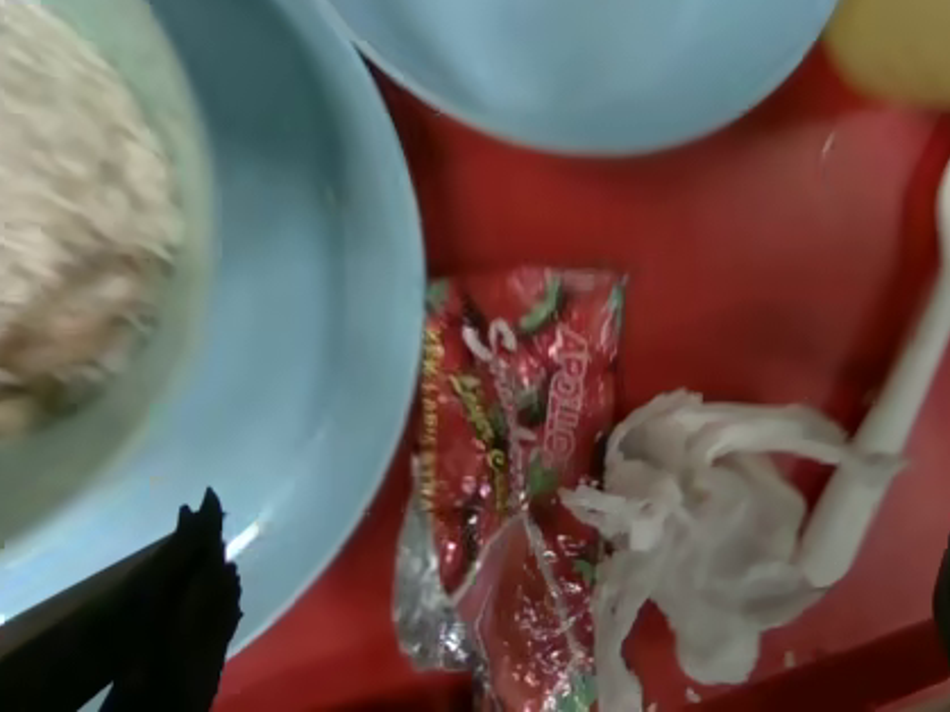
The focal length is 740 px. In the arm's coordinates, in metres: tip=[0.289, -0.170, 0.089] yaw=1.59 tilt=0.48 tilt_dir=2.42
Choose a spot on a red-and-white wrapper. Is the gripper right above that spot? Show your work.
Red-and-white wrapper: pixel (520, 490)
Going straight down, the gripper lands at: (463, 414)
Offset right in the image ~ 0.015 m
Offset up in the image ~ -0.021 m
Image right, in the arm's axes = (cos(yaw), sin(yaw)) = (cos(1.59), sin(1.59)) = (-0.019, 1.000)
Image up, in the arm's axes = (-sin(yaw), cos(yaw)) = (-1.000, -0.019)
Move = offset right * image right + offset up * image up = 0.015 * (-0.019, 1.000) + (-0.021) * (-1.000, -0.019) = (0.021, 0.015) m
Target = tip + move = (0.289, -0.170) + (0.021, 0.015) = (0.310, -0.155) m
Distance to move = sqrt(0.021**2 + 0.015**2) = 0.026 m
Lined up (within 0.02 m)? 0.026 >= 0.02, so no
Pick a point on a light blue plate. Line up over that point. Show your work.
Light blue plate: pixel (325, 350)
Going straight down, the gripper lands at: (463, 414)
Offset right in the image ~ -0.030 m
Offset up in the image ~ 0.016 m
Image right, in the arm's axes = (cos(yaw), sin(yaw)) = (cos(1.59), sin(1.59)) = (-0.019, 1.000)
Image up, in the arm's axes = (-sin(yaw), cos(yaw)) = (-1.000, -0.019)
Move = offset right * image right + offset up * image up = -0.030 * (-0.019, 1.000) + 0.016 * (-1.000, -0.019) = (-0.015, -0.030) m
Target = tip + move = (0.289, -0.170) + (-0.015, -0.030) = (0.274, -0.200) m
Distance to move = sqrt((-0.015)**2 + (-0.030)**2) = 0.034 m
Lined up before moving (within 0.02 m)? 0.034 >= 0.02, so no
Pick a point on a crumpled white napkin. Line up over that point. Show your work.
Crumpled white napkin: pixel (710, 513)
Going straight down, the gripper lands at: (463, 414)
Offset right in the image ~ 0.067 m
Offset up in the image ~ -0.032 m
Image right, in the arm's axes = (cos(yaw), sin(yaw)) = (cos(1.59), sin(1.59)) = (-0.019, 1.000)
Image up, in the arm's axes = (-sin(yaw), cos(yaw)) = (-1.000, -0.019)
Move = offset right * image right + offset up * image up = 0.067 * (-0.019, 1.000) + (-0.032) * (-1.000, -0.019) = (0.031, 0.068) m
Target = tip + move = (0.289, -0.170) + (0.031, 0.068) = (0.320, -0.102) m
Distance to move = sqrt(0.031**2 + 0.068**2) = 0.075 m
Lined up before moving (within 0.02 m)? 0.075 >= 0.02, so no
